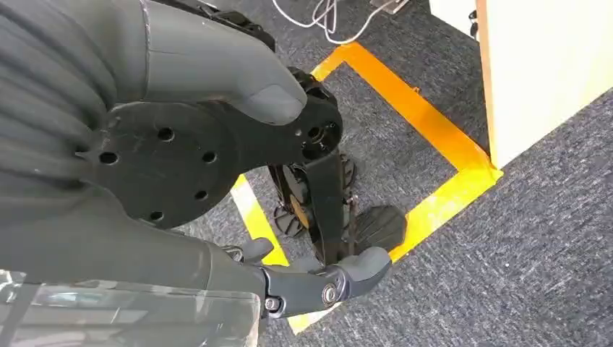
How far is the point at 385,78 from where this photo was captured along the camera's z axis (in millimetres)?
959

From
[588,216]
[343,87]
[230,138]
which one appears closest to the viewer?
[230,138]

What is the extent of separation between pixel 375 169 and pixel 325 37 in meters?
0.601

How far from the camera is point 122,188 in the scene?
0.197 metres

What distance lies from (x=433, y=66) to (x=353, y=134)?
299 millimetres

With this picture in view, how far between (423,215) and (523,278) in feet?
0.745

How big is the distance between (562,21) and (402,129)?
0.492 metres

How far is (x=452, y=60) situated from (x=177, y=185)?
890mm

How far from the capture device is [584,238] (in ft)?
1.931

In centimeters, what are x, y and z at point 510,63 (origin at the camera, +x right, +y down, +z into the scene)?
(24.6, -13.5, 37.4)

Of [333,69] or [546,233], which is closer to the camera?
[546,233]

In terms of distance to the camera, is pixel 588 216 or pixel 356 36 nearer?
pixel 588 216

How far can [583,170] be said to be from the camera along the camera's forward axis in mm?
629

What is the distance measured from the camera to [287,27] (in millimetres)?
1303

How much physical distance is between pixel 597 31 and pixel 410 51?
21.53 inches

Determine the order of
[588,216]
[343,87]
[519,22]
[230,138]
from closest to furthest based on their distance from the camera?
1. [230,138]
2. [519,22]
3. [588,216]
4. [343,87]

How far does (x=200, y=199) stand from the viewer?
240 millimetres

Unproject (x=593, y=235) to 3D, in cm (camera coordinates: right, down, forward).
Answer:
(54.0, 11.3, 58.5)

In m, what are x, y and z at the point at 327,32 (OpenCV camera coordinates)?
(0.079, -0.541, 1.175)

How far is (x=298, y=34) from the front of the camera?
125.1 cm

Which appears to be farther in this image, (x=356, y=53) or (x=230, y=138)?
(x=356, y=53)

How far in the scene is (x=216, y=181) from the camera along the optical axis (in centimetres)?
23.7

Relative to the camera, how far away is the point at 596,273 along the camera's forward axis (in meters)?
0.563
